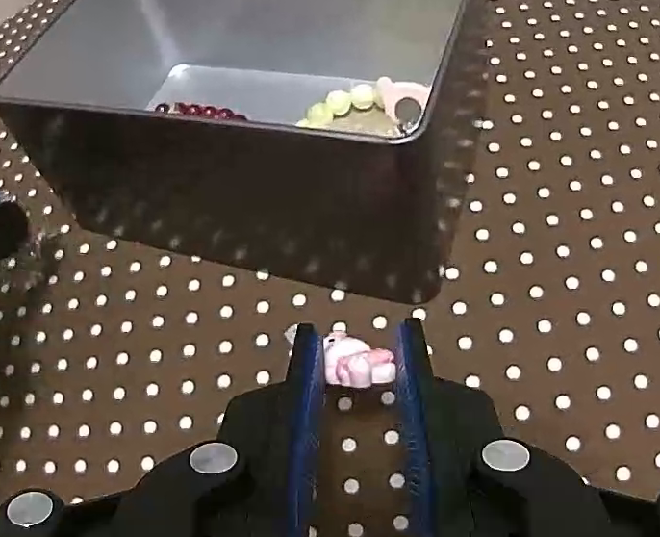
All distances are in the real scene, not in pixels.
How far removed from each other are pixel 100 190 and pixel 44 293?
0.052 metres

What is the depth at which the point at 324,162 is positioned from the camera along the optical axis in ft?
0.437

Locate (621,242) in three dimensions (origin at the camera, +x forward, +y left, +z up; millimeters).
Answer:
(178, -95, 7)

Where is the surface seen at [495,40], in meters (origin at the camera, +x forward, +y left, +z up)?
(0.240, -0.072, 0.099)

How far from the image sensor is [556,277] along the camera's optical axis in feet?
0.578

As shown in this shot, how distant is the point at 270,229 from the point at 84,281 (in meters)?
0.086

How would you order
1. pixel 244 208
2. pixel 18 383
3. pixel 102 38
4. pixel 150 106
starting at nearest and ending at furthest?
pixel 244 208, pixel 18 383, pixel 102 38, pixel 150 106

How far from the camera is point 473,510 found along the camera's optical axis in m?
0.072

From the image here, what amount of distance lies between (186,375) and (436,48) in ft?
0.471

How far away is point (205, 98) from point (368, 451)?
0.539 ft

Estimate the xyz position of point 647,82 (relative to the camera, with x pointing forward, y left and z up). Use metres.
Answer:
(0.212, -0.131, 0.074)

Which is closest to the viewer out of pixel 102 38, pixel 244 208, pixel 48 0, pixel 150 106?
pixel 244 208

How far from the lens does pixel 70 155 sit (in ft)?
0.580

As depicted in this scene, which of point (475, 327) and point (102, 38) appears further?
point (102, 38)

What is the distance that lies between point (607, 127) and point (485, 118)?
48 millimetres

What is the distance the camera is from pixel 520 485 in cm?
7.2

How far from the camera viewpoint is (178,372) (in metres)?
0.182

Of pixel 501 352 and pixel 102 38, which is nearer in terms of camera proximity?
pixel 501 352

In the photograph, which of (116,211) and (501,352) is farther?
(116,211)

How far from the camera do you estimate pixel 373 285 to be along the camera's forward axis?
176mm

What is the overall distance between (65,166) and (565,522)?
0.590ft

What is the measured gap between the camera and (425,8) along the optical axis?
0.625 feet

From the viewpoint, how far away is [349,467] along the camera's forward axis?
0.517ft
